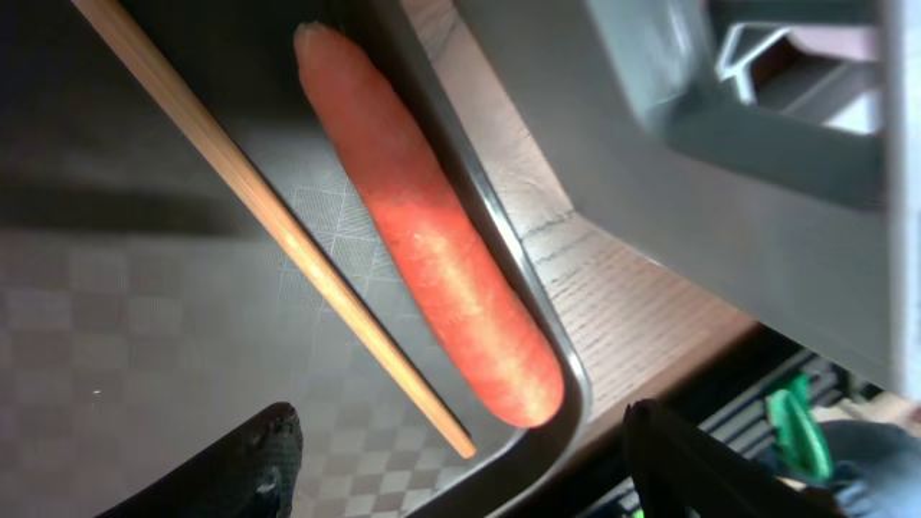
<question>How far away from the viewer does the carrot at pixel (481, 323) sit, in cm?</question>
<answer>13.4 centimeters.</answer>
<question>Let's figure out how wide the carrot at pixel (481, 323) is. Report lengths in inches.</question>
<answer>0.9 inches.</answer>
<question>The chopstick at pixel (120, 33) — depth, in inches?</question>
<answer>3.8 inches.</answer>
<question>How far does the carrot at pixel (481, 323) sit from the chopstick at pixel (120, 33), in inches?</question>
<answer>4.2 inches.</answer>
